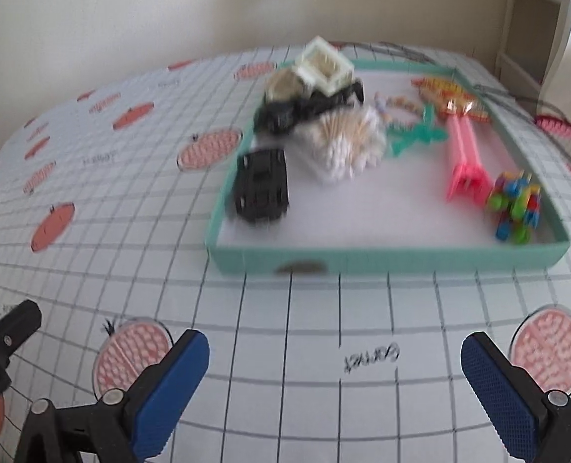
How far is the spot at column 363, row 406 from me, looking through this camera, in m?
It's 0.130 meters away.
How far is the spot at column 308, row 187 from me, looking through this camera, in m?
It's 0.231 meters away.
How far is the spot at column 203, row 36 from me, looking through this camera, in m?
It's 0.559 meters away.
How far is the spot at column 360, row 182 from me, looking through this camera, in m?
It's 0.227 meters away.
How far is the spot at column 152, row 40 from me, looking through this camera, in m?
It's 0.568 meters away.
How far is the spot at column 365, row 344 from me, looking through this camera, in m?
It's 0.151 meters away.
